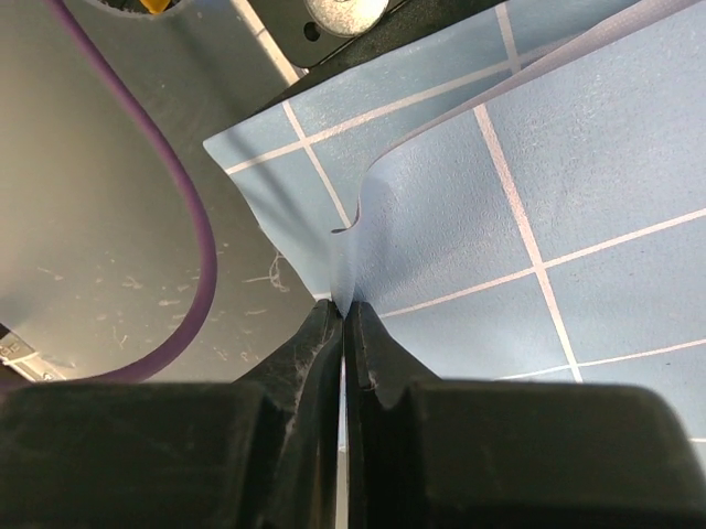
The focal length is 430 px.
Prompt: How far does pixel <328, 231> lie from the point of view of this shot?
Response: About 21 cm

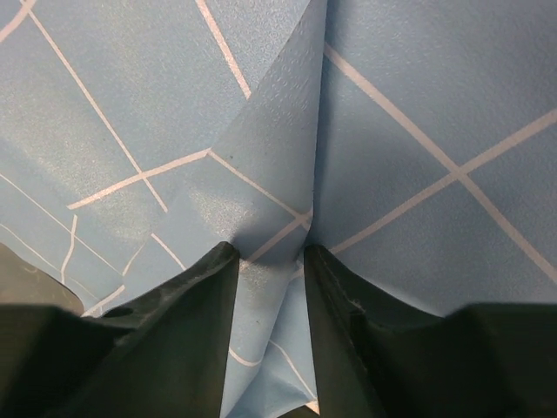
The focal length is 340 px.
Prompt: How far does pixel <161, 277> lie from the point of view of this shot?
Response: About 23 cm

